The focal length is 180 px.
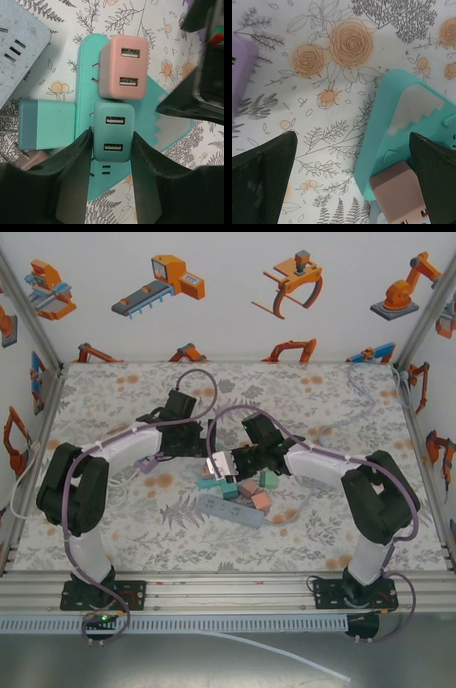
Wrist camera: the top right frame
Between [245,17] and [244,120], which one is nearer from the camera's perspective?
[245,17]

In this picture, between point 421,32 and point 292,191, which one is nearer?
point 421,32

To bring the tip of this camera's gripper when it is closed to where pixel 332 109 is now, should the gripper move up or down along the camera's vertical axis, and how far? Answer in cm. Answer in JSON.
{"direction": "up", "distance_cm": 2.1}

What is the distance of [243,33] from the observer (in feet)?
0.488

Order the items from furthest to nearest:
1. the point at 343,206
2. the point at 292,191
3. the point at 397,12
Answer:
the point at 343,206 → the point at 292,191 → the point at 397,12

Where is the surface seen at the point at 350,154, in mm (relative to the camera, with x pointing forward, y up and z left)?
(205, -48, -7)

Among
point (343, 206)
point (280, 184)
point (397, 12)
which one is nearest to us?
point (280, 184)

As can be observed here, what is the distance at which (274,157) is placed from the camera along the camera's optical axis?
0.110 m

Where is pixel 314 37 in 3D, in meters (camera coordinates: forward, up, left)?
(0.160, 0.065, 0.025)

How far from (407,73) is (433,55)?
0.179 ft

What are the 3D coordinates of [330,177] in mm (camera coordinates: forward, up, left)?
(209, -75, 15)

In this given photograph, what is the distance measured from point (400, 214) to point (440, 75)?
147 millimetres

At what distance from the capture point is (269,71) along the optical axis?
16.2cm

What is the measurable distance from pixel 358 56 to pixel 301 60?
5.3 centimetres

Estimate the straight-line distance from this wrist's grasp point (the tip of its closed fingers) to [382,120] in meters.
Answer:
0.028

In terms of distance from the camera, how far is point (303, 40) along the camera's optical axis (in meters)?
0.159

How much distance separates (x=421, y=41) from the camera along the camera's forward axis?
7.07 inches

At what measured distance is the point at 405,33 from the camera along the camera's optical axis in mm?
174

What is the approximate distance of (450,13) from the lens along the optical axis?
0.579 ft

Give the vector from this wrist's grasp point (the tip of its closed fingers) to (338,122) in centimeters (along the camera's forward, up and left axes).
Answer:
(4.1, 0.8, 1.3)

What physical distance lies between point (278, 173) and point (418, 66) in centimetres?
16.3

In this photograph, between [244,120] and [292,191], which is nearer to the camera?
[244,120]

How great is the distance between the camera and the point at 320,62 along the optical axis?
0.550 ft

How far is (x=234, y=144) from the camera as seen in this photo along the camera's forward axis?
0.176 m

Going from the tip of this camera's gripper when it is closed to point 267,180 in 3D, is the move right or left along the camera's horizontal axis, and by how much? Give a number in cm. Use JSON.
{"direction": "left", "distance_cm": 4.8}

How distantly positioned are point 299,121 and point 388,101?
0.291ft

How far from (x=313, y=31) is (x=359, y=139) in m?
0.117
